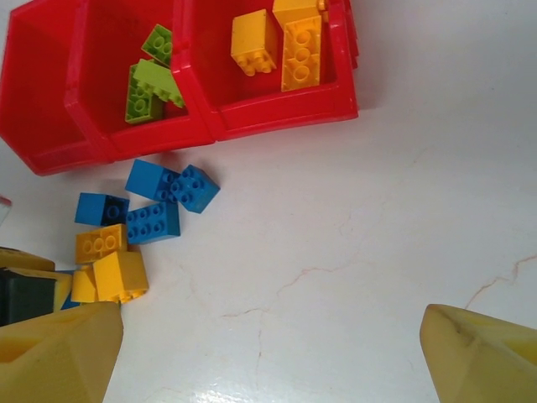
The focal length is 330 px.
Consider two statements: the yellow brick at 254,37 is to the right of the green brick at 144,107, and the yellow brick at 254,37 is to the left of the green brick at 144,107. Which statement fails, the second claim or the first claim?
the second claim

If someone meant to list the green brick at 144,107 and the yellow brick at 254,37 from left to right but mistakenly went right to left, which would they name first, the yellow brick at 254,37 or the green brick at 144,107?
the yellow brick

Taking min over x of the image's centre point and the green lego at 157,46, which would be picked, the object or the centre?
the object

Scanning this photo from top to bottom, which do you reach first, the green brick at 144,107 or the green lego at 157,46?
the green lego

